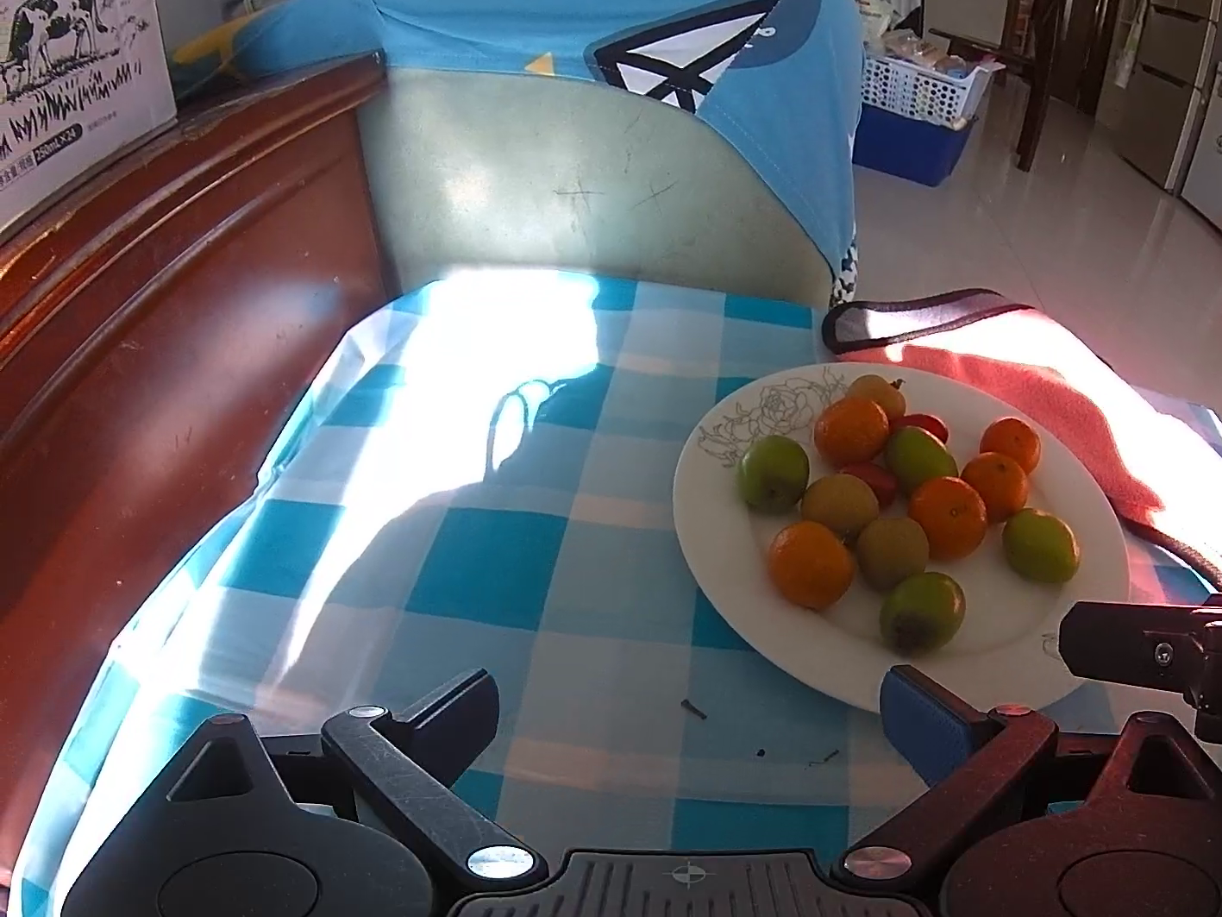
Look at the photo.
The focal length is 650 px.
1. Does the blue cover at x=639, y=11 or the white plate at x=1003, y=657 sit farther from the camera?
The blue cover.
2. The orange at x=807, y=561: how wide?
0.032 metres.
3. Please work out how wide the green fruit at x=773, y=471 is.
0.029 metres.
